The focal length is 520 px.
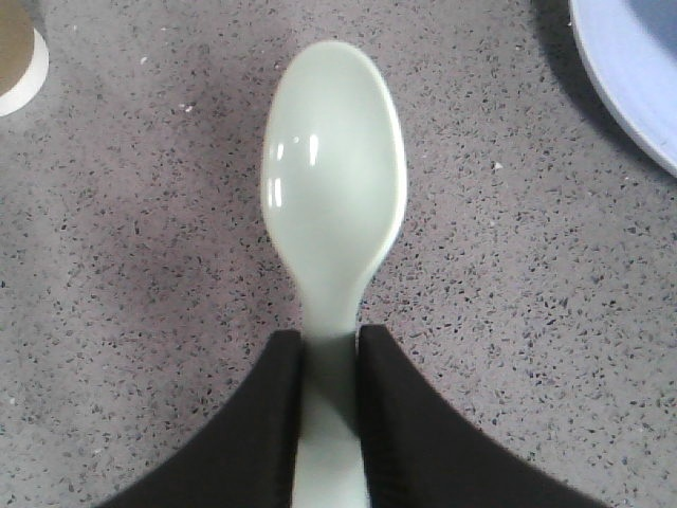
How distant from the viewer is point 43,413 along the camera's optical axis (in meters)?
0.24

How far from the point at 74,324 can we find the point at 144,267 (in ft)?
0.13

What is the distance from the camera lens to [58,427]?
23.6cm

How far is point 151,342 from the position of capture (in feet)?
0.79

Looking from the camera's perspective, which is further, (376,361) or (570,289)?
(570,289)

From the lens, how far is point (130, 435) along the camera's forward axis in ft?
0.76

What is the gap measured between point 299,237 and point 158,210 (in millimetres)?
161

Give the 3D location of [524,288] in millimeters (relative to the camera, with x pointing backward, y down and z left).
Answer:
(-233, 25, -88)

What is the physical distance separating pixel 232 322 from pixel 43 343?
0.292ft

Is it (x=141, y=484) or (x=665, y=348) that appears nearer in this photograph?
(x=141, y=484)

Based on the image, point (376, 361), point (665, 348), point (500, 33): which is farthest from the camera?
point (500, 33)

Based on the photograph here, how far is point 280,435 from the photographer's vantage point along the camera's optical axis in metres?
0.08

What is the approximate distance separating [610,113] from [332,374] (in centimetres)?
21.2

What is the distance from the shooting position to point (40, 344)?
0.807ft

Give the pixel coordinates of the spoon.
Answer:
(332, 191)

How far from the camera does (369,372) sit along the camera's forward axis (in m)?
0.10

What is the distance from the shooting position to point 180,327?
242 mm

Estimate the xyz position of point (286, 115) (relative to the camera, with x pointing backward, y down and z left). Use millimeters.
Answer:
(-115, -26, 9)
